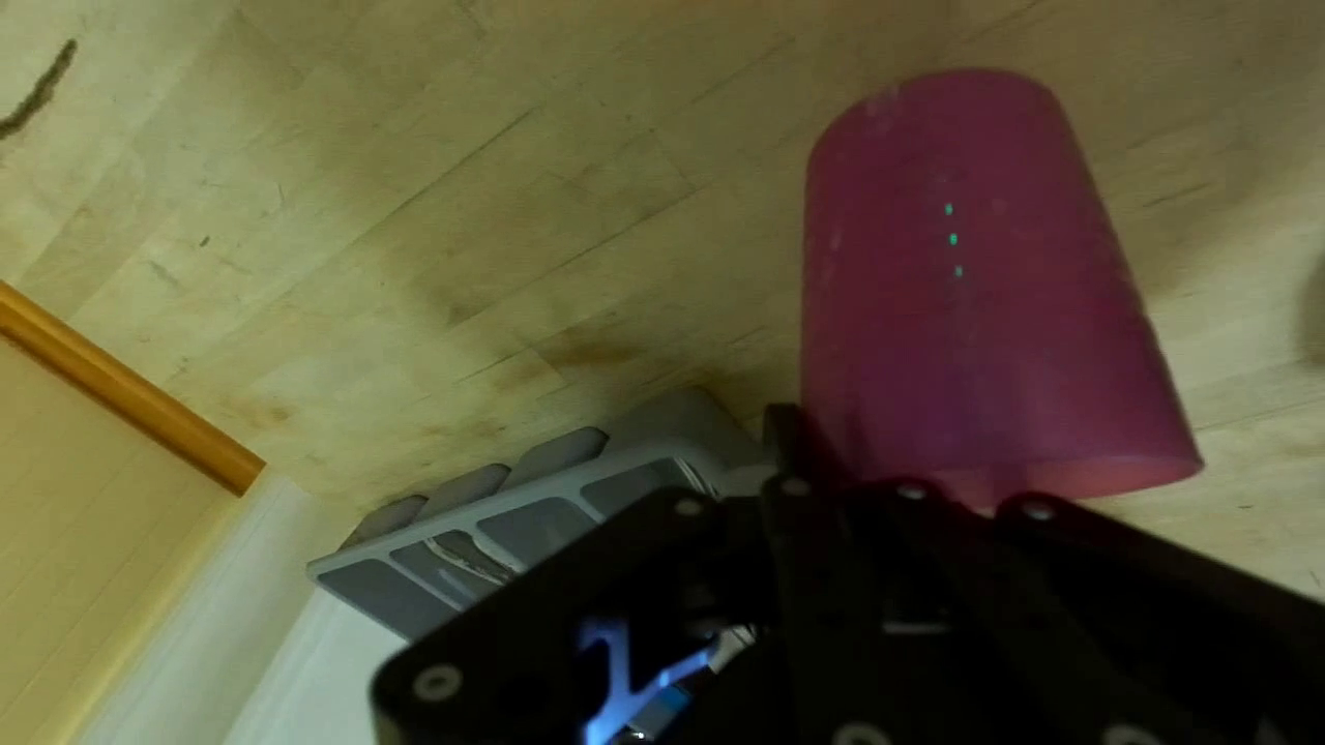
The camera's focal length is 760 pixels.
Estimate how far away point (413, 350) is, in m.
0.314
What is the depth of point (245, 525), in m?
1.416
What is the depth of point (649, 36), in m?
0.199
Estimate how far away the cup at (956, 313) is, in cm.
14.8
